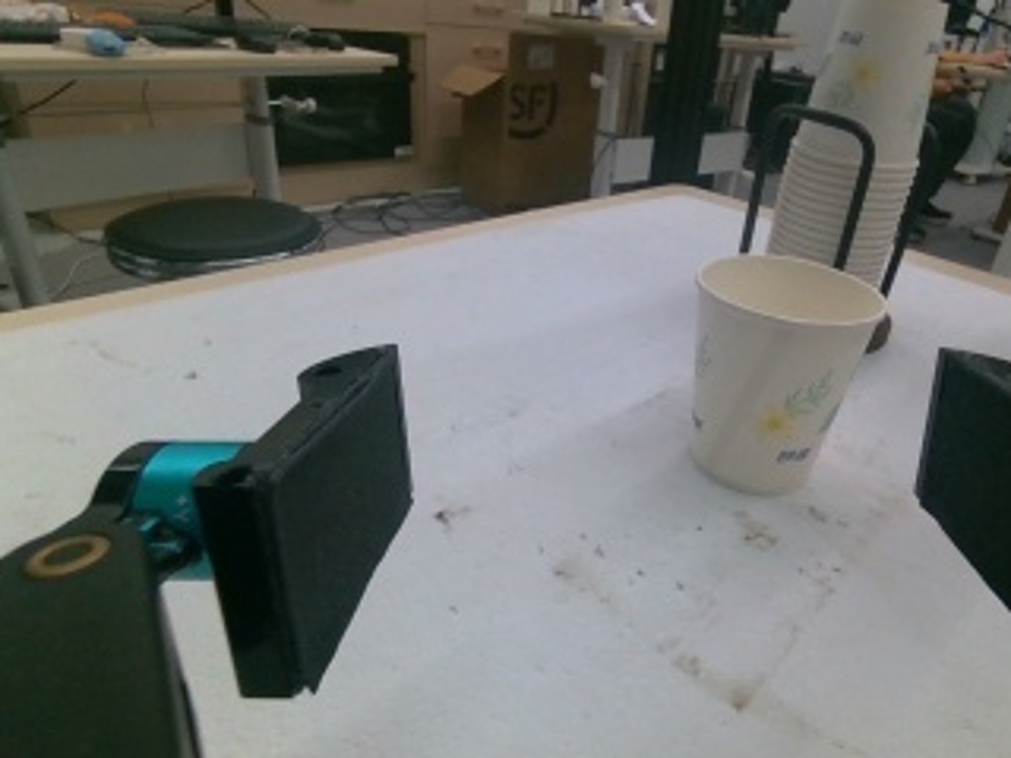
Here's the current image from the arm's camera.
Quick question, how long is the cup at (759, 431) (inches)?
3.8 inches end to end.
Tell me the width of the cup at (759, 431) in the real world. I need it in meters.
0.056 meters, roughly.
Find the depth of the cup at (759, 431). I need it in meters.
Around 0.265 meters.
